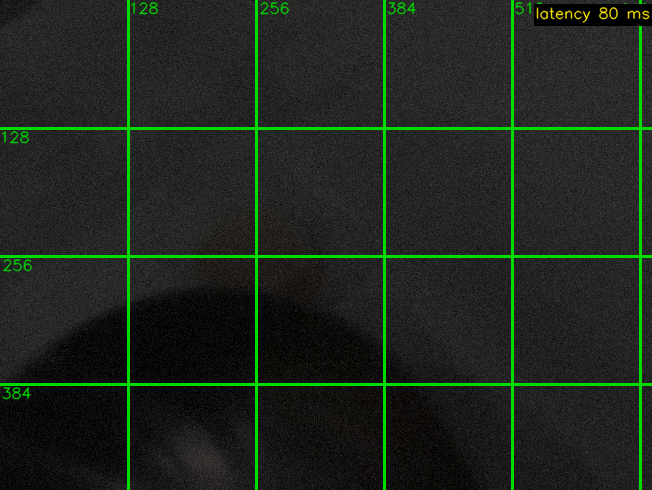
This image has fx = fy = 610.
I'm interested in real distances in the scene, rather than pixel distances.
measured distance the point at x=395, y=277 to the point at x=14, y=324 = 235 millimetres
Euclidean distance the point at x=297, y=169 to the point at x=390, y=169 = 61 millimetres
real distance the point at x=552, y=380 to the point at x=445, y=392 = 49 millimetres
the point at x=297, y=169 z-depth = 394 millimetres
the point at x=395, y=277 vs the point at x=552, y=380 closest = The point at x=552, y=380
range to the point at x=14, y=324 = 381 millimetres
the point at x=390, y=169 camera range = 376 millimetres
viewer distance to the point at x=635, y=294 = 301 millimetres
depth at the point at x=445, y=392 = 299 millimetres
